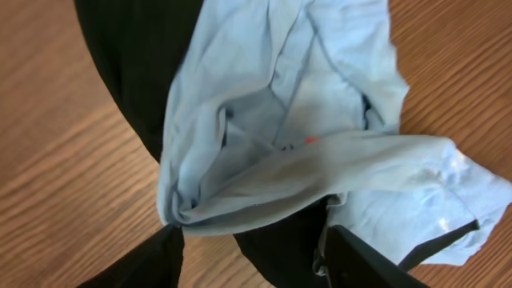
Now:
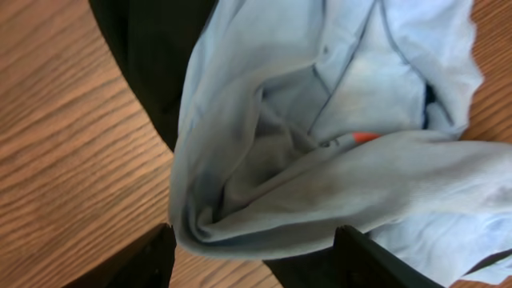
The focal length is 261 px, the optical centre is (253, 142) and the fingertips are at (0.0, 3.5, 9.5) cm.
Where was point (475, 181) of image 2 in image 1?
[392, 163]
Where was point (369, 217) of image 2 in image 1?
[307, 195]
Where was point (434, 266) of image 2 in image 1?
[380, 241]
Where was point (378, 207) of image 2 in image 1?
[314, 187]
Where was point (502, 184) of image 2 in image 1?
[424, 166]
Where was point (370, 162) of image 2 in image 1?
[309, 155]
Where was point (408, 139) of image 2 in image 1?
[343, 137]
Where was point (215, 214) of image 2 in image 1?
[194, 204]
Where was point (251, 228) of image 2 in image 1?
[220, 211]
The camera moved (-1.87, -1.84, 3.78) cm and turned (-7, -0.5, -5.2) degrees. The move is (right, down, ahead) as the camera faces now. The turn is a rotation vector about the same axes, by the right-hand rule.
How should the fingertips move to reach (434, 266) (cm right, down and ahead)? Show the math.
In image 1: (380, 241)
Lens distortion: small
Without the rotation = (380, 241) rotated by (7, 0.5, 5.2) degrees = (370, 217)
Parallax in x = 370 − 434 = -64 px
Pixels from centre = 370 − 253 = 117 px
Depth = (focal length × move right − pixels from centre × move ahead) ÷ parallax = (261 × (-1.87) − 117 × 3.78) ÷ (-64) = (-488.07 − 442.26) ÷ (-64) = -930.33 ÷ (-64) = 14.5 cm
Right of the camera ≈ 10.2 cm
Down from the camera ≈ 7.0 cm
Offset = (right, down, depth) − fingertips = (10.2, 7.0, 14.5) − (0.0, 3.5, 9.5) = (10.2, 3.5, 5.0) cm
Between the fingers? no
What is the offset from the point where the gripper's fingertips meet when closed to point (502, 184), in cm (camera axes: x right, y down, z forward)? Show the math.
In image 1: (424, 166)
Lens distortion: small
Without the rotation = (424, 166) rotated by (7, 0.5, 5.2) degrees = (425, 150)
Parallax in x = 425 − 502 = -77 px
Pixels from centre = 425 − 253 = 172 px
Depth = (focal length × move right − pixels from centre × move ahead) ÷ parallax = (261 × (-1.87) − 172 × 3.78) ÷ (-77) = (-488.07 − 650.16) ÷ (-77) = -1138.23 ÷ (-77) = 14.8 cm
Right of the camera ≈ 14.3 cm
Down from the camera ≈ 2.4 cm
Offset = (right, down, depth) − fingertips = (14.3, 2.4, 14.8) − (0.0, 3.5, 9.5) = (14.3, -1.1, 5.3) cm
Between the fingers? no
